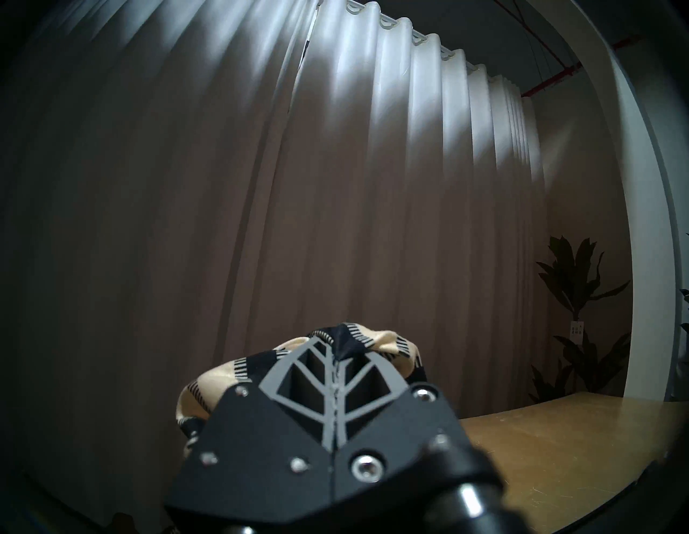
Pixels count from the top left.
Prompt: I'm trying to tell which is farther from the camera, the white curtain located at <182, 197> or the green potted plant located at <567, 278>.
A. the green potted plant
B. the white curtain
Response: A

